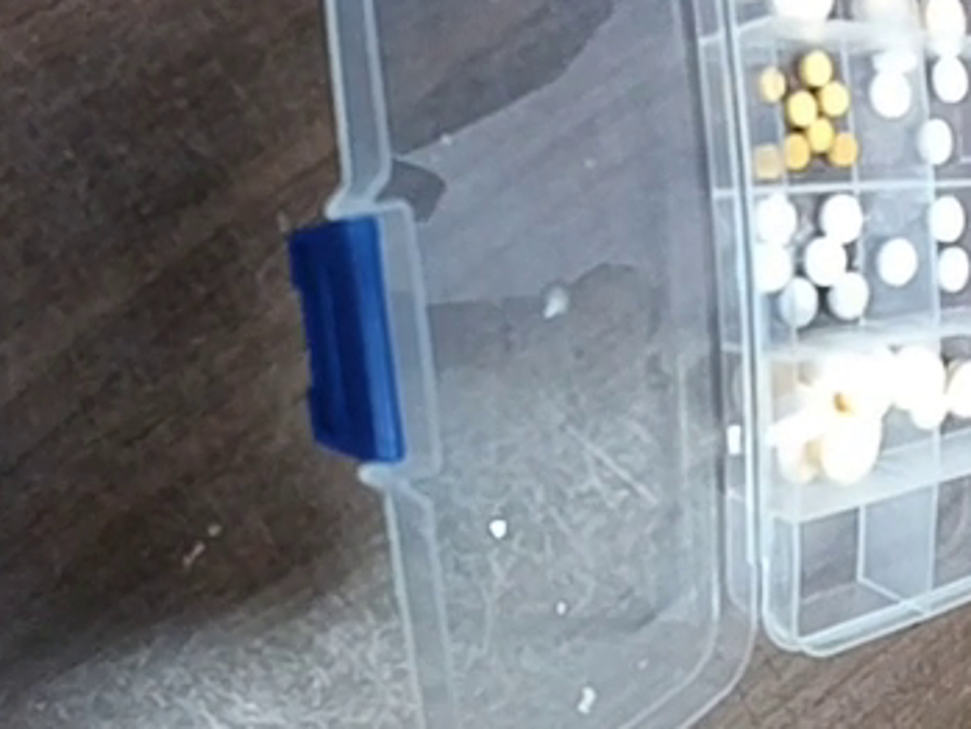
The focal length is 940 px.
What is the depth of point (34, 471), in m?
0.119
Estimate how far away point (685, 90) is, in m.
0.137
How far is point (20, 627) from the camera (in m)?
0.121
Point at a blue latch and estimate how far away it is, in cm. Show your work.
Location: (335, 254)
Edge pixels: (331, 224), (360, 458)
Span in the image = √((360 − 331)² + (458 − 224)²) = 236 px
True span ≈ 2.4 cm
Depth = focal length × true span / span in the image = 940 × 2.4 / 236 = 9.6 cm
